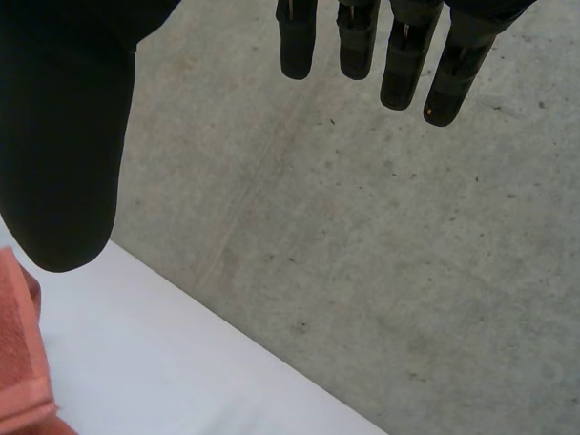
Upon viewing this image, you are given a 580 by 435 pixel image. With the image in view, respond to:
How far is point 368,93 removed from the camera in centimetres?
67.1

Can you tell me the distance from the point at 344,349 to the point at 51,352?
45.0 centimetres

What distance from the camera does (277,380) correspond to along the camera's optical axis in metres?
0.616

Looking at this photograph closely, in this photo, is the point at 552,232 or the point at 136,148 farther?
the point at 136,148

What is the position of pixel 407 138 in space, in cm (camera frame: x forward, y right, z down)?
(65.2, 20.4, -13.6)

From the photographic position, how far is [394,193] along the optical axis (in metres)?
0.655

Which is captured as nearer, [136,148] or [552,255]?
[552,255]

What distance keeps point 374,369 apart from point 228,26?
70.9 cm

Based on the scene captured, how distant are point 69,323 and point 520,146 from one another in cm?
71.3

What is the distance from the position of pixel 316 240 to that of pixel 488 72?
405 mm

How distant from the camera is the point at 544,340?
591 mm

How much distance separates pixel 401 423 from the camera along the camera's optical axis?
0.639 m

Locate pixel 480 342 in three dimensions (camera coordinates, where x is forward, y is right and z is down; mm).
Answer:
(613, 308, 203)

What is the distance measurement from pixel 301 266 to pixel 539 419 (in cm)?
43.8

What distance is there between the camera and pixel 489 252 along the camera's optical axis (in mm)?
614

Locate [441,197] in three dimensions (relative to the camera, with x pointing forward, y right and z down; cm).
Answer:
(63.6, 25.4, -3.3)

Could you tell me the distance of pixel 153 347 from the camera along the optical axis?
515 mm

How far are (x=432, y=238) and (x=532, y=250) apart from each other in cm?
15.0

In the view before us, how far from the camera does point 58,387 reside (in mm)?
375

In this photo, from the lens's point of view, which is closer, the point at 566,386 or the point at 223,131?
the point at 566,386

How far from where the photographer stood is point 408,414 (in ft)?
2.088
